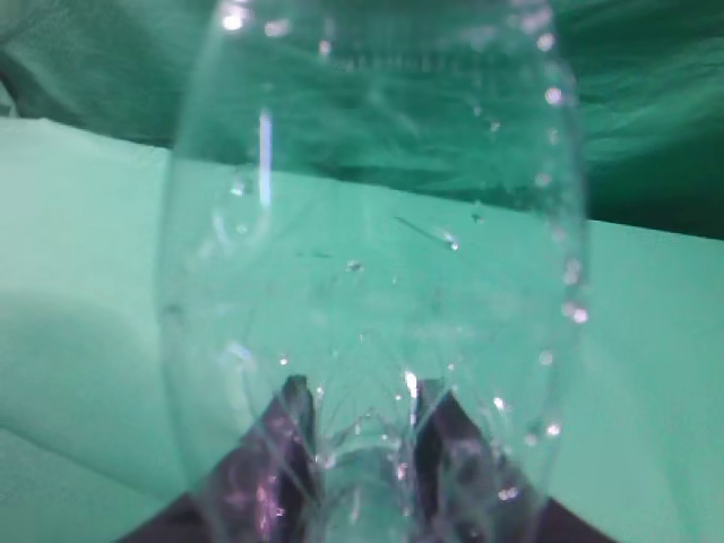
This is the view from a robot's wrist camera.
From the lens, the spot at pixel [65, 434] is about 307 millimeters away.
The spot at pixel [23, 241] and the spot at pixel [154, 129] differ in depth, and the closer of them is the spot at pixel [23, 241].
The camera sees the spot at pixel [94, 303] at a depth of 404 millimeters.
Along the optical axis, the spot at pixel [40, 371] is offset behind the spot at pixel [149, 481] by 71 millimeters.
Measured from the camera, the spot at pixel [82, 232] is 482 millimeters away.
